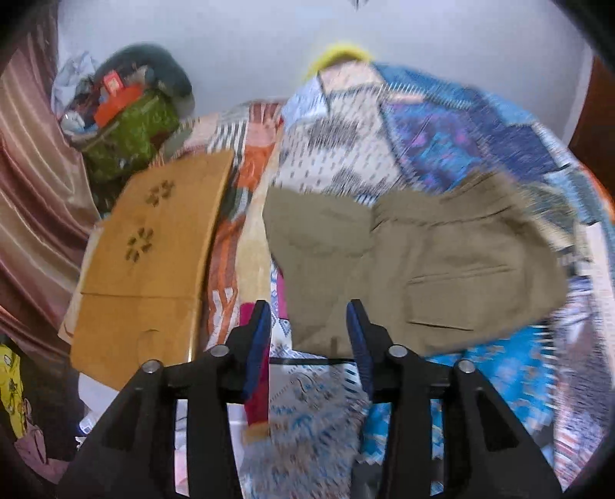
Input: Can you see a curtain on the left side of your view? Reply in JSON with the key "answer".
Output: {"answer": "yes"}
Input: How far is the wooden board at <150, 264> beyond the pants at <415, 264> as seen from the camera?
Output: 0.125m
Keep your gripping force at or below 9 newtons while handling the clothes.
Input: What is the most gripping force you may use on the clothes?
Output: 9 newtons
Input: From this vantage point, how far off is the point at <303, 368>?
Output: 0.206m
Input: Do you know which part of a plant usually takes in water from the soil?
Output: The roots
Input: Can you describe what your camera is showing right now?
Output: My black gripper is above a colourful patchwork bed cover with an olive-brown garment laid on it, a tan board with flower-like marks to the left, and a shiny curtain at the edge.
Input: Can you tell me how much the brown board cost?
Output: I can't tell its price from a photo.
